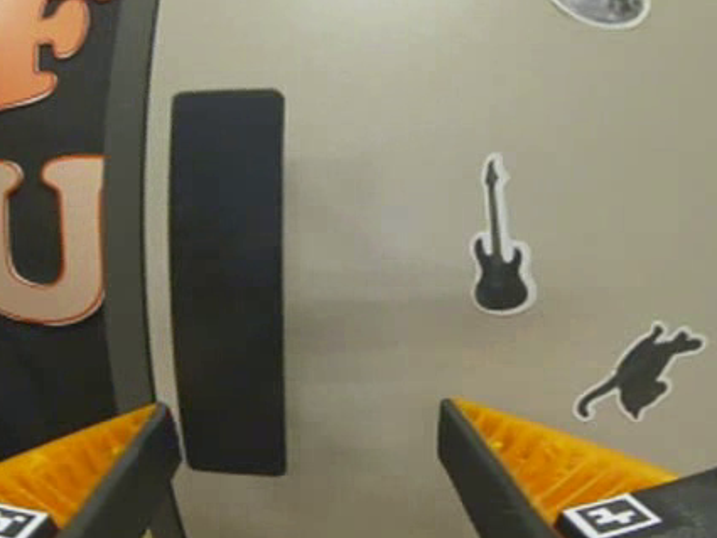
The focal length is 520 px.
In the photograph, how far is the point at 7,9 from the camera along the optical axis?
1.826 feet

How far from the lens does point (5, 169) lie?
0.64 metres

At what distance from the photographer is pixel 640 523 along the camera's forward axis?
6.9 cm

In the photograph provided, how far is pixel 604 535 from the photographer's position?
0.223 ft

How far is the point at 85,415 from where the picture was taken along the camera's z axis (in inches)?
25.42

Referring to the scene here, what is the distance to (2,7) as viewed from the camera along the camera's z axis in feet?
1.81
